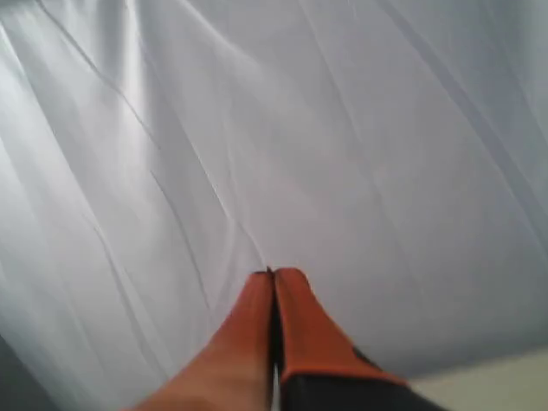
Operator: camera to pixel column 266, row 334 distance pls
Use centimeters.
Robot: 8.7 centimeters.
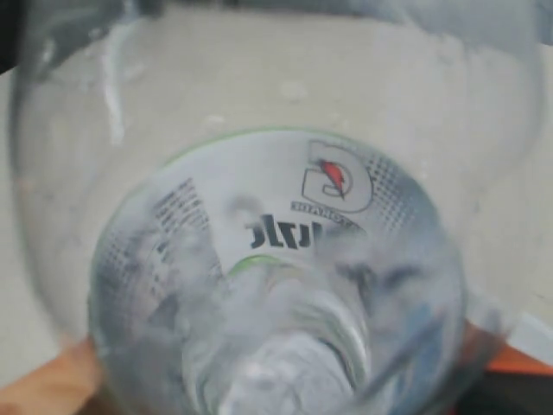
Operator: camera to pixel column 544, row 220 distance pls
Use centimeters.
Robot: 33.8 centimeters.
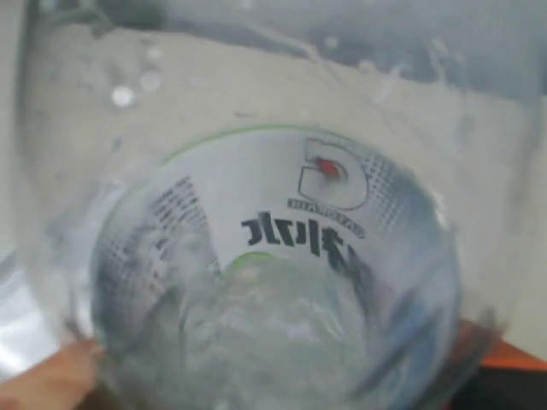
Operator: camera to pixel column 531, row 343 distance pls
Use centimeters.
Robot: 33.3 centimeters.
